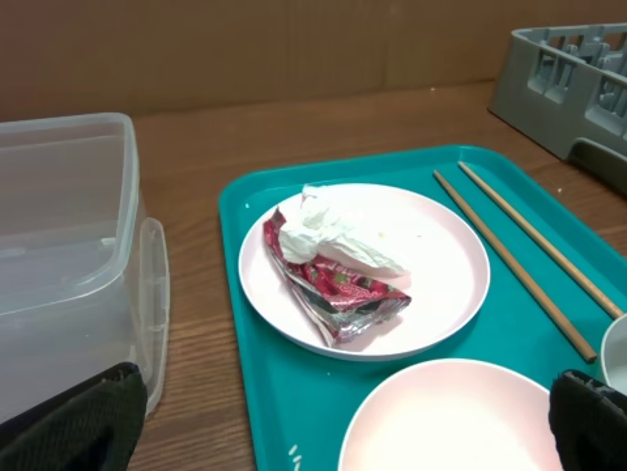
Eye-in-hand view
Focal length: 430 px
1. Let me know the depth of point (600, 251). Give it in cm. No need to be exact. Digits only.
33
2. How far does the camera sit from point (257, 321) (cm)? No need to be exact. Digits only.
30
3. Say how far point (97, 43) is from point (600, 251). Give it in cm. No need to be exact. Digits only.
57
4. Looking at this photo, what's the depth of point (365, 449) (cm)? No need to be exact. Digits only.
20
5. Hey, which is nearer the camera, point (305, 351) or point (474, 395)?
point (474, 395)
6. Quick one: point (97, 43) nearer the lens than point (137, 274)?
Nope
